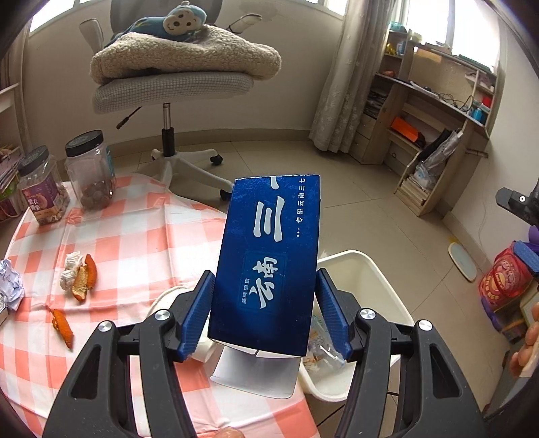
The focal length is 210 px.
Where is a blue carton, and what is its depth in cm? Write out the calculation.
Location: (266, 268)
Edge pixels: (220, 253), (316, 267)
Size in the image = sqrt((316 - 220)**2 + (267 - 253)**2) = 97 px
Physical size ~ 5.5 cm
Depth = focal length * physical size / size in the image = 210 * 5.5 / 97 = 11.9 cm
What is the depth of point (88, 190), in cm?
32.0
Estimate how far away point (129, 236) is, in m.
0.321
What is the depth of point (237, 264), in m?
0.114
